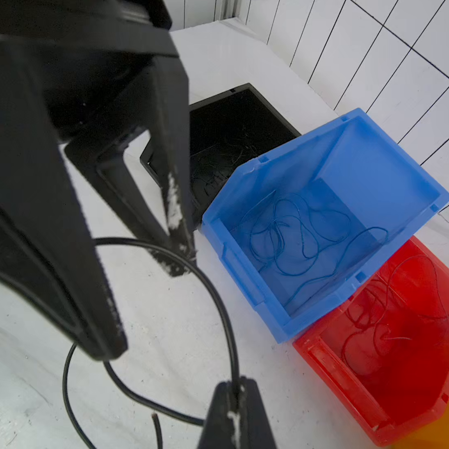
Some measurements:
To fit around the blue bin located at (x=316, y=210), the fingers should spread 15.4 cm.
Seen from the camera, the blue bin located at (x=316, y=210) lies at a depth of 41.2 cm.
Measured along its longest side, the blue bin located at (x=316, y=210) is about 24.9 cm.
